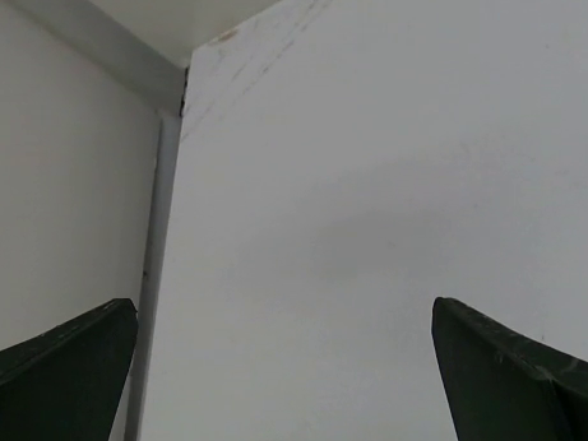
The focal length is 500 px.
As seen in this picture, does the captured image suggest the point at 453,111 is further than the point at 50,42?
No

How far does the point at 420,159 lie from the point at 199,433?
275 millimetres

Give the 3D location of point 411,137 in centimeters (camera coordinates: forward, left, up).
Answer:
(37.4, -8.7, 6.2)

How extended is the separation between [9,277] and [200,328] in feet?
0.62

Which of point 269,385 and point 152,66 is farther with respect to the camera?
point 152,66

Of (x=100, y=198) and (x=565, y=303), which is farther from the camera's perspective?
(x=100, y=198)

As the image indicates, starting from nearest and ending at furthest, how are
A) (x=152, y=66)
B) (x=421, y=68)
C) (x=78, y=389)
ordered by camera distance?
(x=78, y=389), (x=421, y=68), (x=152, y=66)

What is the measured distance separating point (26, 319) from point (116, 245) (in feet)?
0.43

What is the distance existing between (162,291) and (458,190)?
0.30m

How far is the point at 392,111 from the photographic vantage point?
39.5cm

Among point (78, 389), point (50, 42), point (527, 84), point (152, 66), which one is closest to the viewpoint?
point (78, 389)

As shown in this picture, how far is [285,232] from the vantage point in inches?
16.38

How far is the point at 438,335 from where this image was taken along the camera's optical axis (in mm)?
143

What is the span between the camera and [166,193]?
1.928 ft

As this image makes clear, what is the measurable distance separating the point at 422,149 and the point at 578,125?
10.0 centimetres

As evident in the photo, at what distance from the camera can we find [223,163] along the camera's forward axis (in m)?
0.50

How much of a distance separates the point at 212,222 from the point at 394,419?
0.841 feet

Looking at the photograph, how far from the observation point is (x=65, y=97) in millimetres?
556

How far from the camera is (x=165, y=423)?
420mm

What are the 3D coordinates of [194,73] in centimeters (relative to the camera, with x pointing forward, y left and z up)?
(59.9, 11.7, 17.2)

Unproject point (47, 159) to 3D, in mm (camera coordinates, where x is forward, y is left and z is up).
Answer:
(521, 255, 62)

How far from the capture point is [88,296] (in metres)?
0.52

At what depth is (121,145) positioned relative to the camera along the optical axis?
0.60 meters
